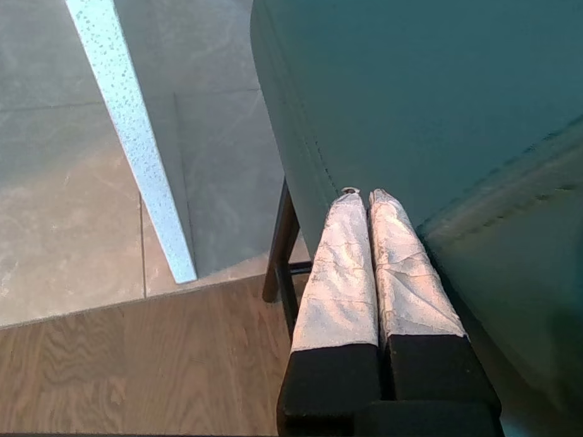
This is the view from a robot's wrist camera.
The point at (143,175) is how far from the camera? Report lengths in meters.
0.595 meters
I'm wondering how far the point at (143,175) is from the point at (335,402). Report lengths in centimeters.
57.4 centimeters
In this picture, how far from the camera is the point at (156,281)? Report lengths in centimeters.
85.3 centimeters
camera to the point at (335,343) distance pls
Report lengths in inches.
3.1 inches
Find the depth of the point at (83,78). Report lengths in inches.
48.7 inches
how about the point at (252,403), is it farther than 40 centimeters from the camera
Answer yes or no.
yes
